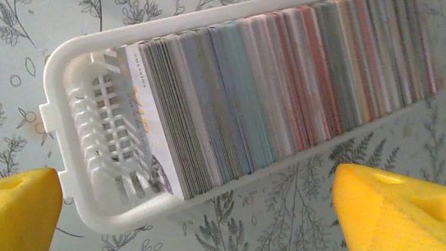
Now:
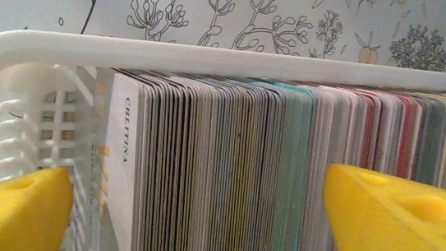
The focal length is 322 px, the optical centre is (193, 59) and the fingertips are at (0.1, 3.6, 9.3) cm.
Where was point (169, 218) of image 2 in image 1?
[177, 108]
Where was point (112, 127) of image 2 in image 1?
[133, 74]
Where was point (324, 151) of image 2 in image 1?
[255, 52]
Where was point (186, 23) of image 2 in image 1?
[160, 12]
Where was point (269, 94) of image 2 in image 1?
[209, 29]
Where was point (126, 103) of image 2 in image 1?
[134, 57]
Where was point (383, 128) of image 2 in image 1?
[290, 29]
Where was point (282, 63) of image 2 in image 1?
[217, 12]
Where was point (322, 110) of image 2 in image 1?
[244, 29]
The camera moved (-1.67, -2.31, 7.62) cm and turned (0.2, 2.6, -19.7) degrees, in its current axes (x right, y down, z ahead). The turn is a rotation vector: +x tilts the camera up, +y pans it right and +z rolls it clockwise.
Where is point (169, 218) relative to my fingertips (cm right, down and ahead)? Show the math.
In image 1: (177, 108)
Lens distortion: small
Without the rotation = (177, 108) rotated by (-0.2, -2.6, 19.7) degrees = (147, 99)
Parallax in y = 99 - 218 = -119 px
Pixels from centre = 99 - 59 = 40 px
Depth = (focal length · move down - pixels from centre · move ahead) / parallax = (322 · (-2.31) - 40 · 7.62) / (-119) = (-743.82 - 304.8) / (-119) = -1048.62 / (-119) = 8.8 cm
Right of the camera = (x - centre x) · depth / focal length = (169 - 193) · 8.8 / 322 = -0.7 cm
Down from the camera = (y - centre y) · depth / focal length = (218 - 59) · 8.8 / 322 = 4.3 cm
From the fingertips = (right, down, depth) - fingertips = (-0.7, 4.3, 8.8) - (0.1, 3.6, 9.3) = (-0.8, 0.7, -0.5) cm
Between the fingers? yes
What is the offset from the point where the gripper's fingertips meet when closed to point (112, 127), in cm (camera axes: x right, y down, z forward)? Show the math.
In image 1: (133, 74)
Lens distortion: small
Without the rotation = (133, 74) rotated by (-0.2, -2.6, 19.7) degrees = (116, 51)
Parallax in y = 51 - 127 = -76 px
Pixels from centre = 51 - 59 = -8 px
Depth = (focal length · move down - pixels from centre · move ahead) / parallax = (322 · (-2.31) - (-8) · 7.62) / (-76) = (-743.82 - (-60.96)) / (-76) = -682.86 / (-76) = 9.0 cm
Right of the camera = (x - centre x) · depth / focal length = (112 - 193) · 9.0 / 322 = -2.3 cm
Down from the camera = (y - centre y) · depth / focal length = (127 - 59) · 9.0 / 322 = 1.9 cm
From the fingertips = (right, down, depth) - fingertips = (-2.3, 1.9, 9.0) - (0.1, 3.6, 9.3) = (-2.4, -1.7, -0.3) cm
Between the fingers? maybe
